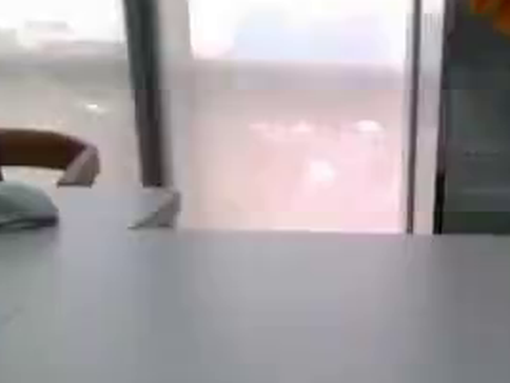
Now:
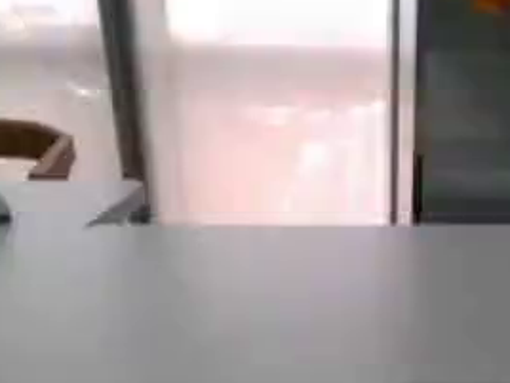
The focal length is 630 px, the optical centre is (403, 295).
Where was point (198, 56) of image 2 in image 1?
[221, 71]
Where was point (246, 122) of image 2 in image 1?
[266, 136]
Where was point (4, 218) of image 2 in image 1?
[51, 219]
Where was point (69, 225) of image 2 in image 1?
[112, 228]
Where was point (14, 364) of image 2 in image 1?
[80, 354]
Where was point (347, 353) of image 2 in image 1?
[394, 351]
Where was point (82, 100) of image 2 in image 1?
[107, 111]
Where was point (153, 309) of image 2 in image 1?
[204, 307]
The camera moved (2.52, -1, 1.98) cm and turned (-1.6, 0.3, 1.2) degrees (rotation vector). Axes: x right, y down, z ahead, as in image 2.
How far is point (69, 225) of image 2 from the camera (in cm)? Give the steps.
Match in image 1: (112, 228)
Lens distortion: small
Corrected for the turn = (112, 228) rotated by (1.6, -0.3, -1.2) degrees = (106, 216)
Shift in x = 106 - 69 = 37 px
Pixels from centre = 106 - 403 = -297 px
Depth = (focal length * move right - pixels from centre * move ahead) / shift = (630 * 2.52 - (-297) * 1.98) / 37 = (1587.6 - (-588.06)) / 37 = 2175.66 / 37 = 58.8 cm
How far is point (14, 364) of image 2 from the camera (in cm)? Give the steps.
Match in image 1: (80, 354)
Lens distortion: small
Corrected for the turn = (80, 354) rotated by (1.6, -0.3, -1.2) degrees = (78, 343)
Shift in x = 78 - 14 = 64 px
Pixels from centre = 78 - 403 = -325 px
Depth = (focal length * move right - pixels from centre * move ahead) / shift = (630 * 2.52 - (-325) * 1.98) / 64 = (1587.6 - (-643.5)) / 64 = 2231.1 / 64 = 34.9 cm
